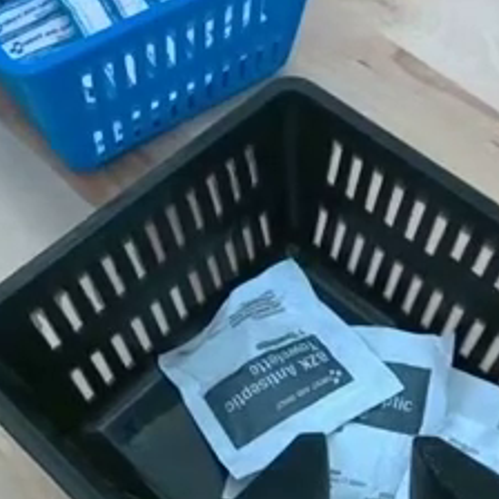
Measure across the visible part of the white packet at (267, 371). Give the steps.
True span ≈ 4.8 cm
Edge pixels: (195, 418), (343, 323)
Span in the image = √((343 - 195)² + (418 - 323)²) = 176 px
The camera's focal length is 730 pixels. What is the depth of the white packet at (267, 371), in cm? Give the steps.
Distance = focal length × true span / span in the image = 730 × 4.8 / 176 = 19.9 cm
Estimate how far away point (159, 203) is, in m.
0.174
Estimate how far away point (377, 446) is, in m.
0.181
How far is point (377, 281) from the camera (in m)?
0.206
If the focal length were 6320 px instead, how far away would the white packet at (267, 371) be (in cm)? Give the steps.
Distance = focal length × true span / span in the image = 6320 × 4.8 / 176 = 172.4 cm
